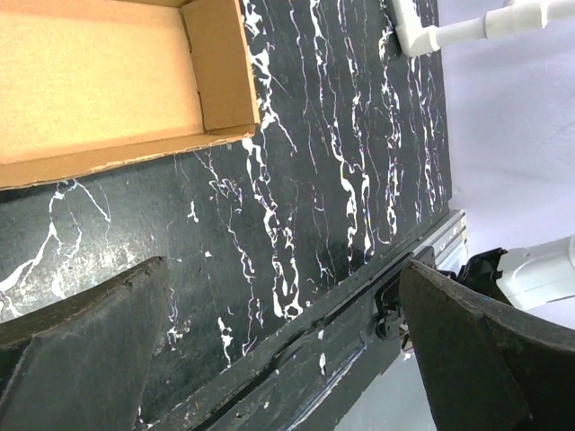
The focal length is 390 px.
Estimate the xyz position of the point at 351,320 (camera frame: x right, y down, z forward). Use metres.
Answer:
(0.078, 0.127, 0.471)

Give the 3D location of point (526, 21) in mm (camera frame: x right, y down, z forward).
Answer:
(280, -227, 449)

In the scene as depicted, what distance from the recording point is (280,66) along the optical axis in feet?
1.175

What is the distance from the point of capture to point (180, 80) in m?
0.273

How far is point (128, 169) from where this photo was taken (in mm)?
248

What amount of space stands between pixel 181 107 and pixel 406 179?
399 millimetres

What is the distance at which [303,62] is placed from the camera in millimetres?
384

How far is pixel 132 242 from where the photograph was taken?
9.83 inches

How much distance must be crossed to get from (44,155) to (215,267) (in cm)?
14.1

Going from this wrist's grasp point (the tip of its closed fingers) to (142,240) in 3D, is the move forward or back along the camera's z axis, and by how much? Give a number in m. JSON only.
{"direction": "forward", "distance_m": 0.106}

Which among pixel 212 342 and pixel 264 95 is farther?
pixel 264 95

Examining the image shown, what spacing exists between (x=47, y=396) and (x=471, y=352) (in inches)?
3.63

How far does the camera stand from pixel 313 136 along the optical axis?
0.398 meters

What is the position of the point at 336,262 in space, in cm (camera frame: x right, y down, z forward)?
(5.5, 5.3, 43.7)

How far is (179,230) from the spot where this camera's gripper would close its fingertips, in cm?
14.9

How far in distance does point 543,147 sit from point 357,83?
1.368ft

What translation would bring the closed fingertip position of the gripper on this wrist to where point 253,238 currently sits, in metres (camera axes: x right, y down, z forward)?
(-0.027, 0.001, 0.185)

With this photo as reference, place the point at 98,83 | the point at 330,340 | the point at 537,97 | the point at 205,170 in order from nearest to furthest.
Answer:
the point at 98,83 → the point at 205,170 → the point at 330,340 → the point at 537,97

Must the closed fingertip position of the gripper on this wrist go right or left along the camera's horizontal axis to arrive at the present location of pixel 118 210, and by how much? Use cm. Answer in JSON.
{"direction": "left", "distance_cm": 10.4}

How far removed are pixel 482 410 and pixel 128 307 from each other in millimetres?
95

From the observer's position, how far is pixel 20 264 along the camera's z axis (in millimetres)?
202

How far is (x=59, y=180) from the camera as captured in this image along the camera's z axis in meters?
0.169

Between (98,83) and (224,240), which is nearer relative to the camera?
(98,83)

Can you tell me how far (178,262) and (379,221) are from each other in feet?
1.032

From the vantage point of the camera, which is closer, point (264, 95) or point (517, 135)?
point (264, 95)

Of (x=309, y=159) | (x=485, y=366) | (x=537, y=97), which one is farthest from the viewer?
(x=537, y=97)

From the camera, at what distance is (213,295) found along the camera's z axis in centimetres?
30.1
